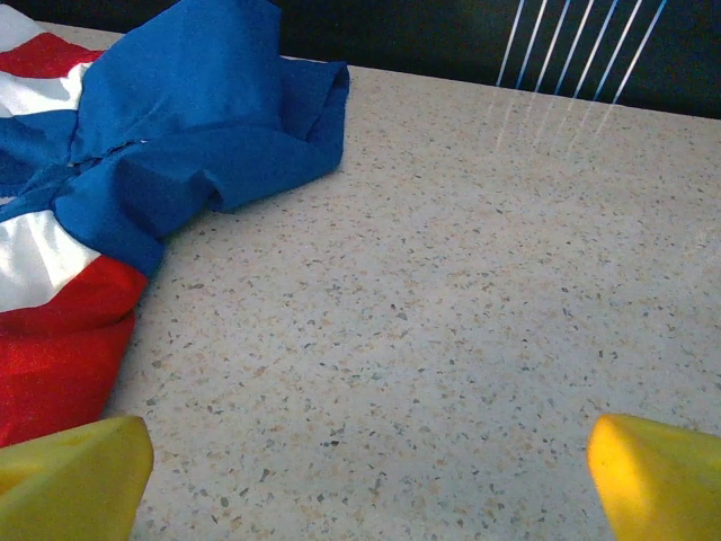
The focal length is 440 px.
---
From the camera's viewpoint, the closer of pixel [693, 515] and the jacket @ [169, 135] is pixel [693, 515].
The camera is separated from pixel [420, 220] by 27 cm.
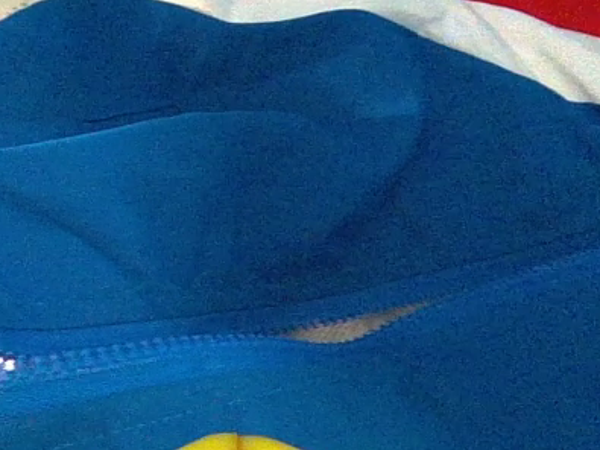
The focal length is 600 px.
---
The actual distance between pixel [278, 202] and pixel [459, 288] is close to 8 cm.
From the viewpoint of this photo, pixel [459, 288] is 23 cm away.
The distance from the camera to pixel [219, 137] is 20 cm.
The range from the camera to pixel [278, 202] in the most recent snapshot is 21 cm.
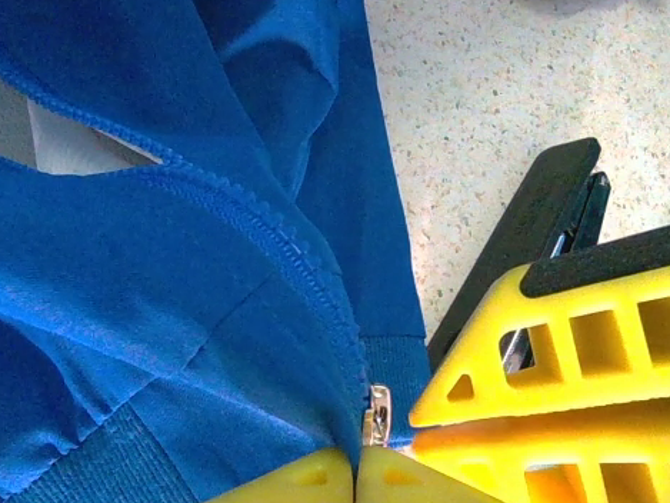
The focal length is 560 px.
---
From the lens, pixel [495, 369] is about 10 cm away.
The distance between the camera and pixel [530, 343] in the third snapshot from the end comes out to 21 cm.
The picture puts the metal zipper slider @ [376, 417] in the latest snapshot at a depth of 10 cm.
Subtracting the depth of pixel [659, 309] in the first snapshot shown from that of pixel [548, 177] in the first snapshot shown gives 8 cm.
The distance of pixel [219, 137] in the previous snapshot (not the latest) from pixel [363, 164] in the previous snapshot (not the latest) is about 5 cm.
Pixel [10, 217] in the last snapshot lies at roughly 12 cm from the camera.
